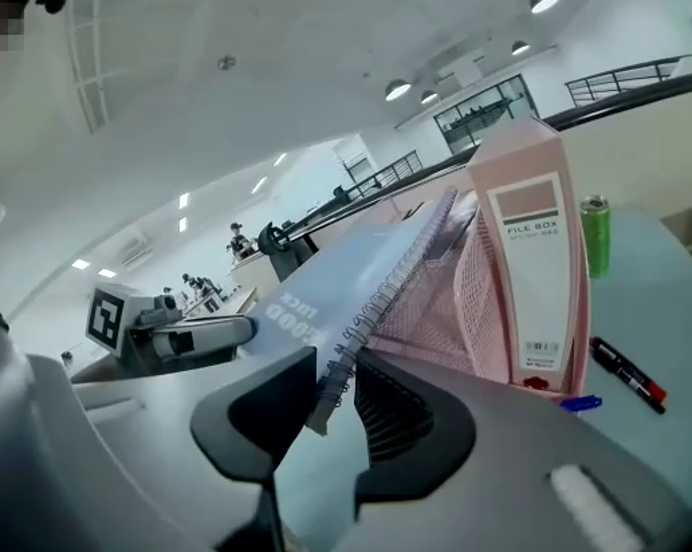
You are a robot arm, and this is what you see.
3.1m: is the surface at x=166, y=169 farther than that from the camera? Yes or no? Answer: no
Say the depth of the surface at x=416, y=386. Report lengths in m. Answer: Estimated at 0.069m.
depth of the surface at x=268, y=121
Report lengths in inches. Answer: Approximately 95.3in.
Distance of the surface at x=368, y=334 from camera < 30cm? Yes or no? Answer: yes
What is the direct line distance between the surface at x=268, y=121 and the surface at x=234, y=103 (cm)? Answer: About 59.5cm.
